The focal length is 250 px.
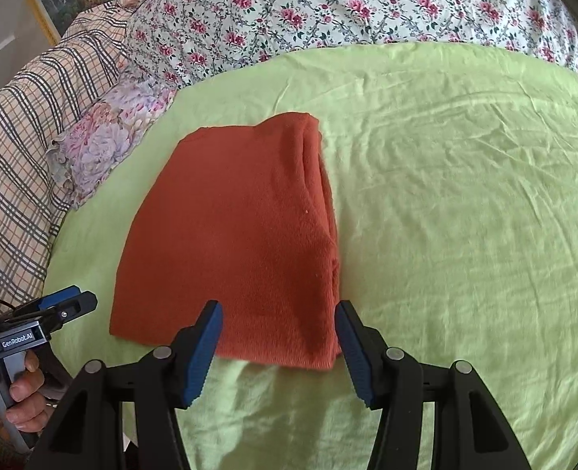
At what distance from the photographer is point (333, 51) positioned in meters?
0.407

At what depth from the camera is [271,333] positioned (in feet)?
0.500

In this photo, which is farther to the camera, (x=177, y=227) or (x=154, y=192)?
(x=154, y=192)

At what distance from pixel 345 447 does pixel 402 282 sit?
11.7cm

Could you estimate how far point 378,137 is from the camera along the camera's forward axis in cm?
28.7

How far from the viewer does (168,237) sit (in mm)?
235

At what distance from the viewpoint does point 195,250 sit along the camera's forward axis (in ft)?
0.704

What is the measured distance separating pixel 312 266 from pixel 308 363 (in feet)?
0.204

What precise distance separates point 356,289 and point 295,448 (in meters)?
0.121

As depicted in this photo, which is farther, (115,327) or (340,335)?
(115,327)

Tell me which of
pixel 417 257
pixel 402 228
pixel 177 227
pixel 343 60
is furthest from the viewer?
pixel 343 60

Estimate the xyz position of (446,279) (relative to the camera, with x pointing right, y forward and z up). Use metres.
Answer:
(0.109, 0.144, -0.029)

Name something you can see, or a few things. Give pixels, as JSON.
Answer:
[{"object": "plaid blanket", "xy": [11, 145]}]

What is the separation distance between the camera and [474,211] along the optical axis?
165 millimetres

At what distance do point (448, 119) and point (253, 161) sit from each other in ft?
0.847

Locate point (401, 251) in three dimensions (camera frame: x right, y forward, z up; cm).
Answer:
(8.7, 17.6, -1.2)

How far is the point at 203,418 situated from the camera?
0.150m

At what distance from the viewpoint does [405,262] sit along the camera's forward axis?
0.554 ft
